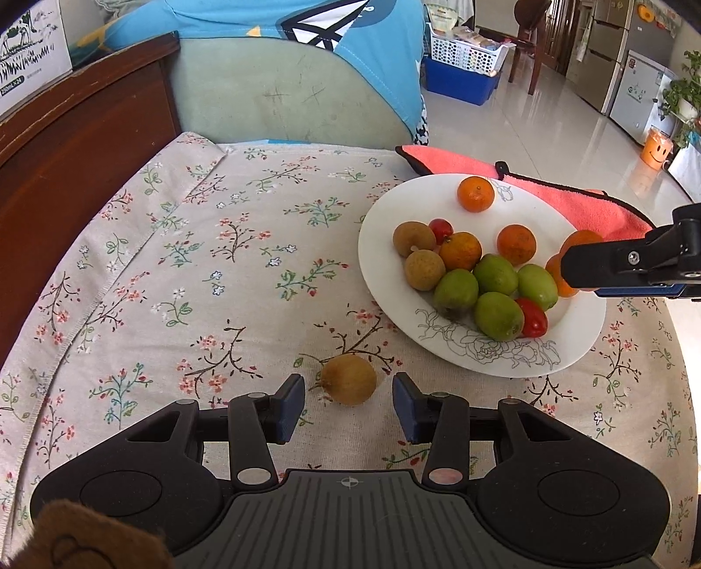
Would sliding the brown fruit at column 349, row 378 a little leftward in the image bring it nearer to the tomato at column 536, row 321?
No.
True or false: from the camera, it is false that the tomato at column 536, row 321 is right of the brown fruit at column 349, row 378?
False.
